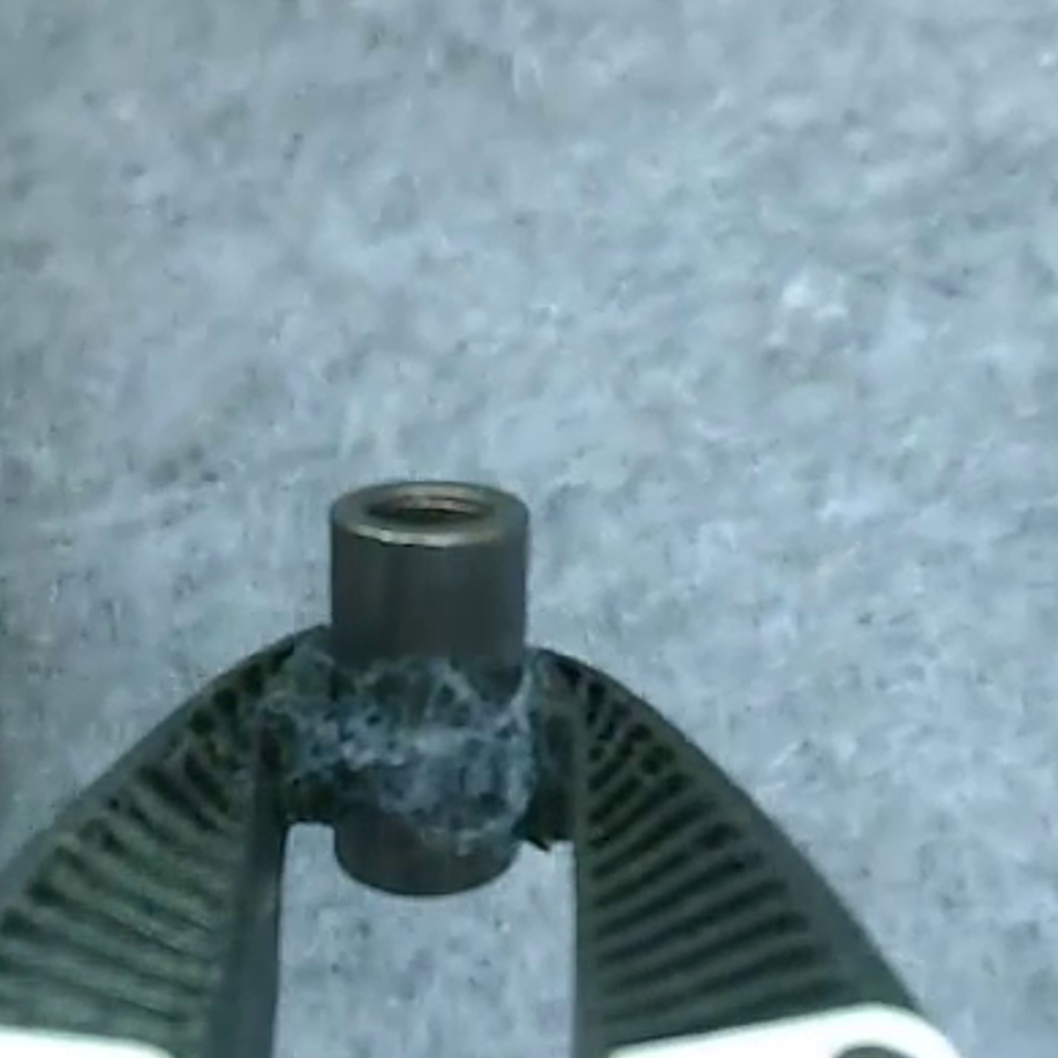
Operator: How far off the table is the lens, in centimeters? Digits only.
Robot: 16.8
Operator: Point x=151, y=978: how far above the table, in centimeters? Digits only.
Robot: 9.0
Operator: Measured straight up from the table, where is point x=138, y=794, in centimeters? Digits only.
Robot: 7.9
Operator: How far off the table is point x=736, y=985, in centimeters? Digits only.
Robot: 7.9
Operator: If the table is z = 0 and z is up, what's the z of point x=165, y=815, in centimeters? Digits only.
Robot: 7.9
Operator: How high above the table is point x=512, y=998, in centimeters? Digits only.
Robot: 0.0
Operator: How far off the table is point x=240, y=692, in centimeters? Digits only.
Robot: 6.5
